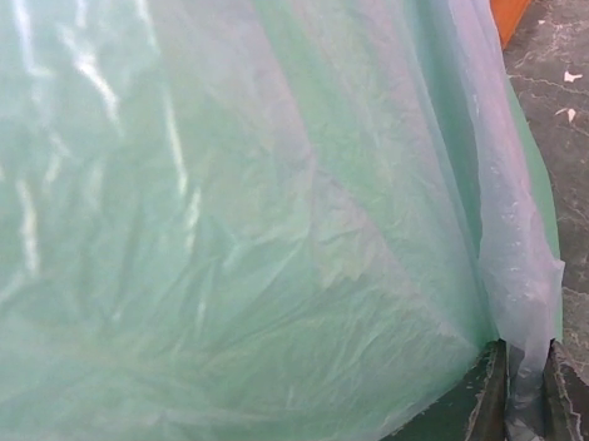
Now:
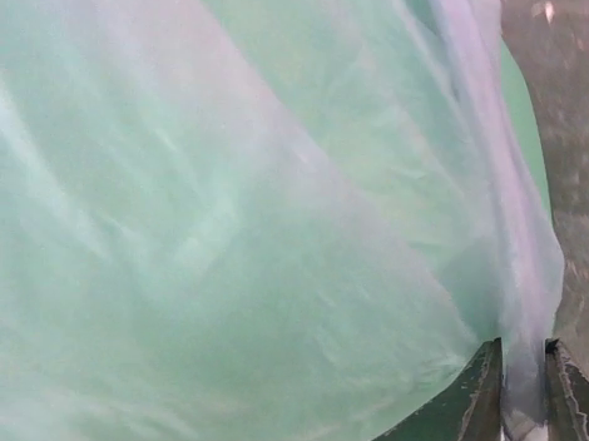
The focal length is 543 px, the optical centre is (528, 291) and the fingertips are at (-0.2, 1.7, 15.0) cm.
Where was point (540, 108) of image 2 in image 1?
[558, 195]
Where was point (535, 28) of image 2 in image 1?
[558, 125]
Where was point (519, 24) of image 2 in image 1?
[543, 119]
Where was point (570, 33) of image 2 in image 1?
[588, 134]
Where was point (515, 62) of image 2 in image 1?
[538, 150]
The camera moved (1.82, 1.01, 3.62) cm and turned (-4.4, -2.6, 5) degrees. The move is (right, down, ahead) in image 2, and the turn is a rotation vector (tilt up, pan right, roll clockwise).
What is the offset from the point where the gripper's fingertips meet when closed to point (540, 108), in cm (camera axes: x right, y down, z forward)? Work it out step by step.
In image 1: (558, 195)
Lens distortion: small
With the camera's turn undone = (558, 195) rotated by (4.4, 2.6, -5) degrees = (573, 148)
Parallax in y = 148 − 108 = 40 px
Pixels from centre = 148 − 291 = -143 px
Depth = (focal length × move down − pixels from centre × move ahead) ÷ parallax = (543 × 1.01 − (-143) × 3.62) ÷ 40 = (548.43 − (-517.66)) ÷ 40 = 1066.09 ÷ 40 = 26.7 cm
Right of the camera = (x − centre x) × depth ÷ focal length = (540 − 528) × 26.7 ÷ 543 = 0.6 cm
Down from the camera = (y − centre y) × depth ÷ focal length = (108 − 291) × 26.7 ÷ 543 = -9.0 cm
From the fingertips = (right, down, depth) − fingertips = (0.6, -9.0, 26.7) − (-0.2, 1.7, 15.0) = (0.8, -10.7, 11.7) cm
Would the fingertips close on that exact spot? no
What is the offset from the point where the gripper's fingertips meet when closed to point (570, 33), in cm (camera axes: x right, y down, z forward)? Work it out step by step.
In image 1: (588, 134)
Lens distortion: small
With the camera's turn undone = (588, 134) rotated by (4.4, 2.6, -5) degrees = (599, 81)
Parallax in y = 81 − 33 = 48 px
Pixels from centre = 81 − 291 = -210 px
Depth = (focal length × move down − pixels from centre × move ahead) ÷ parallax = (543 × 1.01 − (-210) × 3.62) ÷ 48 = (548.43 − (-760.2)) ÷ 48 = 1308.63 ÷ 48 = 27.3 cm
Right of the camera = (x − centre x) × depth ÷ focal length = (570 − 528) × 27.3 ÷ 543 = 2.1 cm
Down from the camera = (y − centre y) × depth ÷ focal length = (33 − 291) × 27.3 ÷ 543 = -13.0 cm
From the fingertips = (right, down, depth) − fingertips = (2.1, -13.0, 27.3) − (-0.2, 1.7, 15.0) = (2.3, -14.7, 12.3) cm
Would the fingertips close on that exact spot? no
